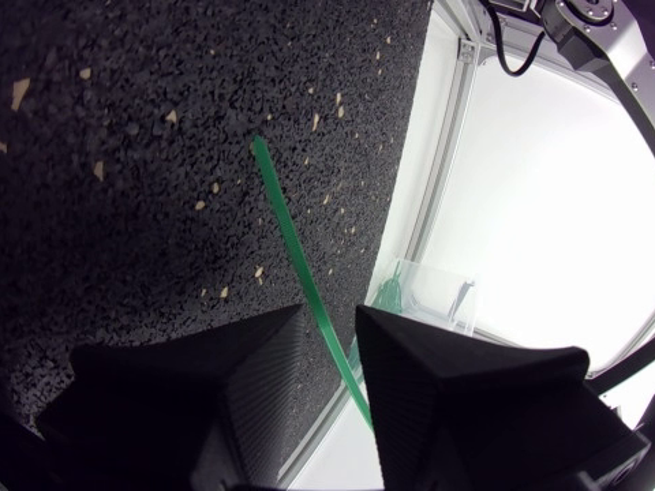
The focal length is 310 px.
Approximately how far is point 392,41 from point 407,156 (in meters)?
0.215

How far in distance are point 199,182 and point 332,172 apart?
0.292ft

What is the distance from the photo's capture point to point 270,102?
0.095 metres

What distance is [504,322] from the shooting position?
73.7 cm

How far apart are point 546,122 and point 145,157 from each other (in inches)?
26.36

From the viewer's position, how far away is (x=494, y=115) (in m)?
0.525

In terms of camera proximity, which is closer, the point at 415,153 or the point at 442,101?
the point at 415,153

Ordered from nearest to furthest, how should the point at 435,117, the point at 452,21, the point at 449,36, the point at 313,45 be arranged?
1. the point at 313,45
2. the point at 452,21
3. the point at 449,36
4. the point at 435,117

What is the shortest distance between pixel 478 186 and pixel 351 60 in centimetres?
58.5

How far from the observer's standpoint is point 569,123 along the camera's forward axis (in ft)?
1.457

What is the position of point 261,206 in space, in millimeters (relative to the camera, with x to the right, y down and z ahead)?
(-25, -15, 117)

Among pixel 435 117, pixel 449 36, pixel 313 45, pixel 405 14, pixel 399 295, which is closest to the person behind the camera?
pixel 313 45

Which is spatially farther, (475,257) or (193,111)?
(475,257)

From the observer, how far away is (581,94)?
1.311 feet

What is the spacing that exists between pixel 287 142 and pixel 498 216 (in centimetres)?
64.8

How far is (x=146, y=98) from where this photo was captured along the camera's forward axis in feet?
0.184

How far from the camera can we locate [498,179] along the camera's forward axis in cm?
58.4

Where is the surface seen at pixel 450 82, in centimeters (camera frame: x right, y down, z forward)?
(23.2, -30.5, 49.2)

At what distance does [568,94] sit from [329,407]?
2.629ft

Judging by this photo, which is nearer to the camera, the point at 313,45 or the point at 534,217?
the point at 313,45

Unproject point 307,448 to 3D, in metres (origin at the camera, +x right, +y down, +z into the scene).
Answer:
(-0.039, 0.387, 0.501)

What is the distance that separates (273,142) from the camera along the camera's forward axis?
107 millimetres

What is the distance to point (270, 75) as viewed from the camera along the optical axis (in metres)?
0.089
